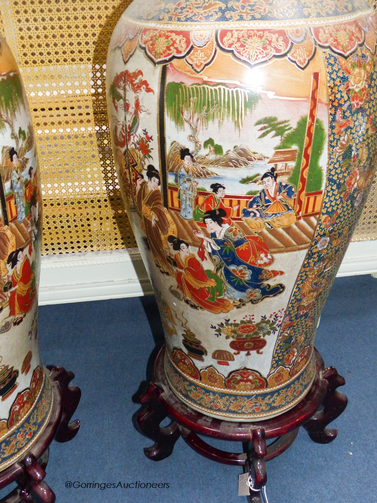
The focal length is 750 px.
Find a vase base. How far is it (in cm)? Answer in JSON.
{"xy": [239, 431], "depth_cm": 123.3}
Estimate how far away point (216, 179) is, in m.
0.993
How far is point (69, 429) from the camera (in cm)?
137.0
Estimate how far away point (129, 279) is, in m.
1.777
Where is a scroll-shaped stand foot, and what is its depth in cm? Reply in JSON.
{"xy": [327, 410], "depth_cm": 133.4}
